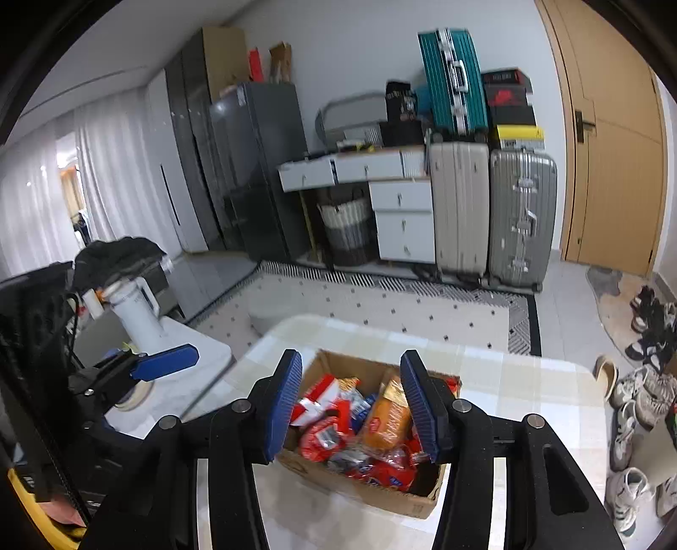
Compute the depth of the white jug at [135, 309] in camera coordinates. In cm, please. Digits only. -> 67
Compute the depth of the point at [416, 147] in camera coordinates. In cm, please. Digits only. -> 125
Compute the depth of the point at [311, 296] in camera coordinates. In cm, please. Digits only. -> 165
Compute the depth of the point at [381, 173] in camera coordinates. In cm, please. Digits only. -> 141
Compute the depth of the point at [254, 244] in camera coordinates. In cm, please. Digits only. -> 223
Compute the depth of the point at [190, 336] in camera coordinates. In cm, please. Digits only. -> 77
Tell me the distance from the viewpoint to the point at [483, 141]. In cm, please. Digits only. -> 109
